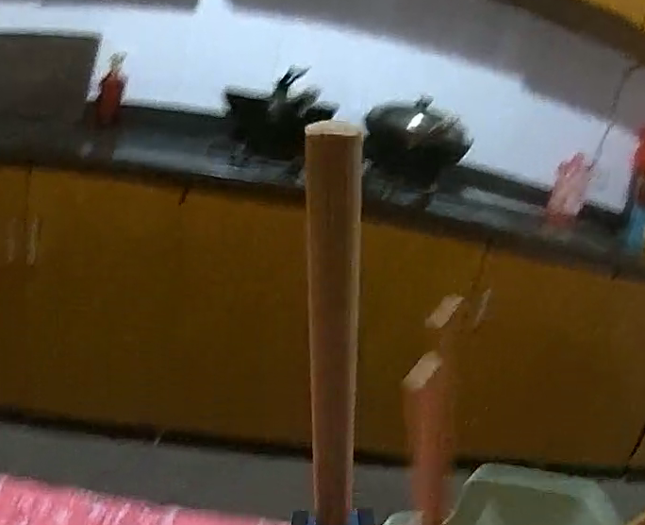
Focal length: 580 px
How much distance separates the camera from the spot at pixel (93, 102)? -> About 1.76 metres from the camera.
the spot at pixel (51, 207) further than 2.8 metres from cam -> Nope.
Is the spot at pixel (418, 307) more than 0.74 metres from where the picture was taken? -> Yep.
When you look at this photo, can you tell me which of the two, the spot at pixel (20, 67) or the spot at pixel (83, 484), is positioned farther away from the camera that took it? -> The spot at pixel (20, 67) is further away.
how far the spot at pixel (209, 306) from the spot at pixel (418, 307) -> Estimated: 0.53 metres.
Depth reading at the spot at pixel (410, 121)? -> Roughly 1.59 metres.
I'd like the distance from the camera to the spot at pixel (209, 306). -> 1.41 metres.
